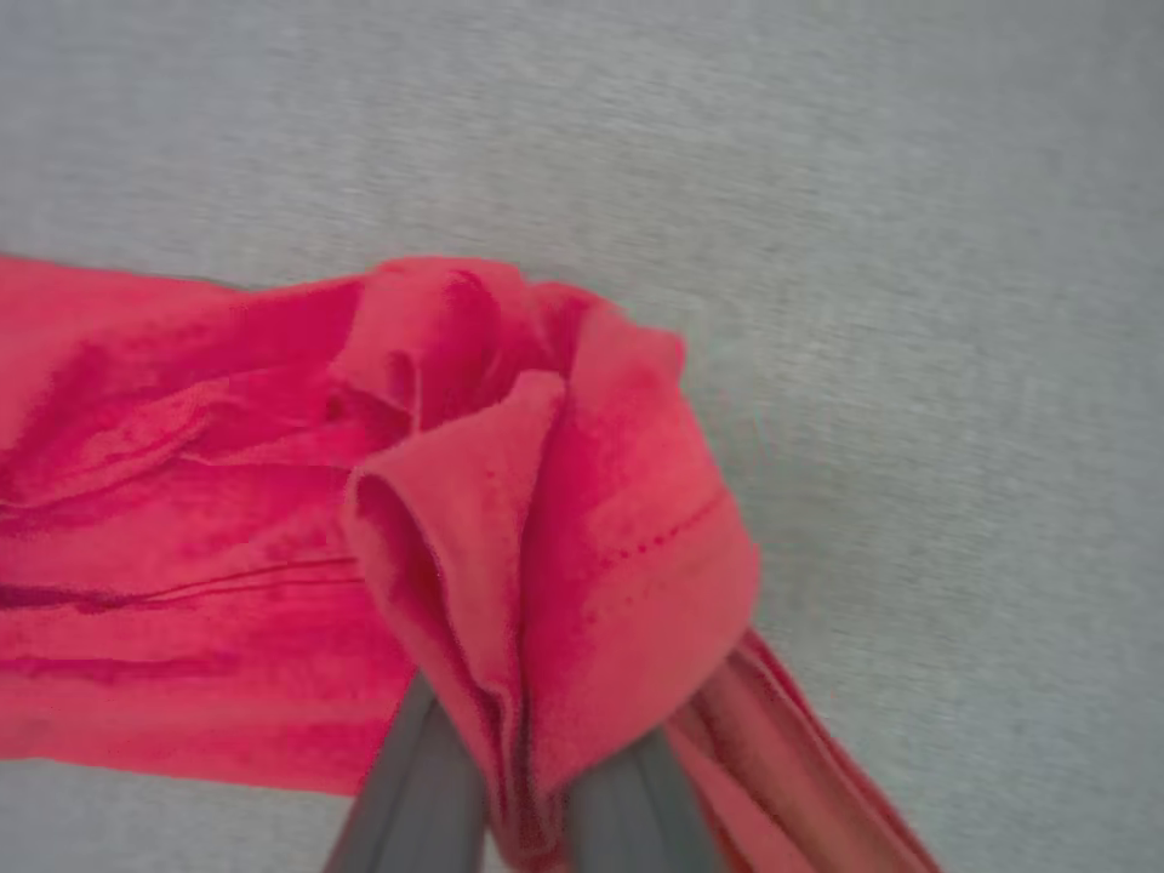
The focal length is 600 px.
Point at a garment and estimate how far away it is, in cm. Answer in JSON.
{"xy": [146, 505], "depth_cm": 15.3}
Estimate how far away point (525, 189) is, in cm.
17.0
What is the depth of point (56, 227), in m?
0.173
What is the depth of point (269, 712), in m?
0.147
